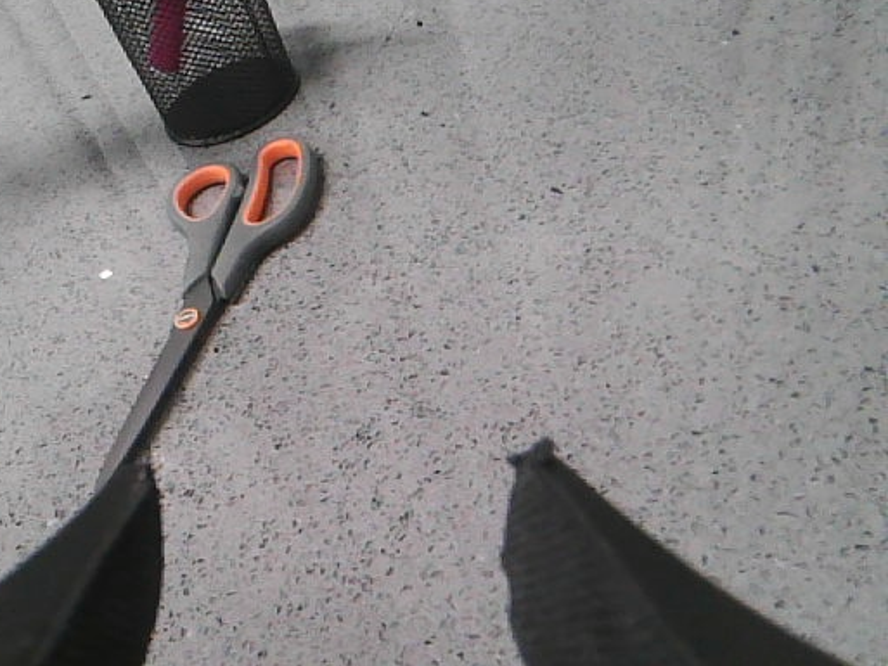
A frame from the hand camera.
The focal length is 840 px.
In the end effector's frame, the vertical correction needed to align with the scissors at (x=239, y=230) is 3.9 centimetres down.
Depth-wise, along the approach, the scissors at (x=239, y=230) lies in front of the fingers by 27.2 centimetres.
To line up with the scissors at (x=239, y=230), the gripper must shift left.
